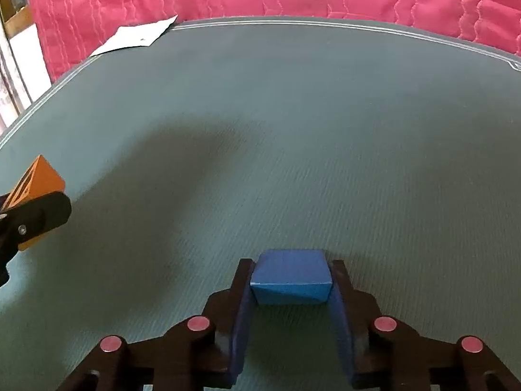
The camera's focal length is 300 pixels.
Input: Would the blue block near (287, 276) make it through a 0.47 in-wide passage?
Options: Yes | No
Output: No
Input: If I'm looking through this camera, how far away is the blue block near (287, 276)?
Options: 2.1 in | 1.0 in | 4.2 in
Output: 4.2 in
